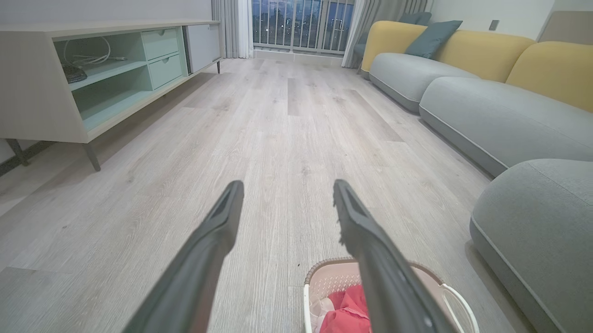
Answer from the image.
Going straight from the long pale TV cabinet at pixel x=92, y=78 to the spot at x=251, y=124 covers 0.82 m.
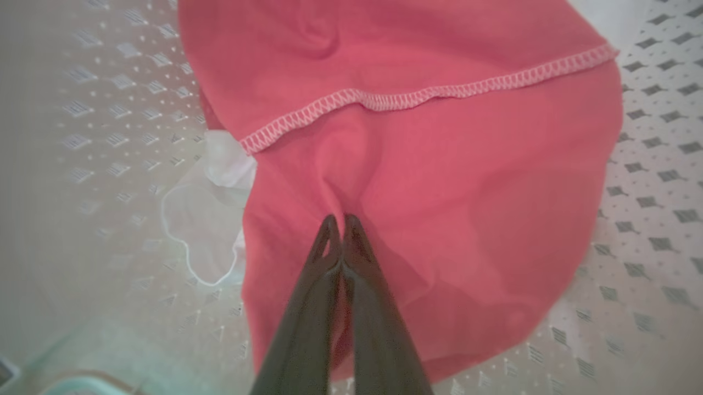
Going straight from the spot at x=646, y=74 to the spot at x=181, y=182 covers 0.25 m.
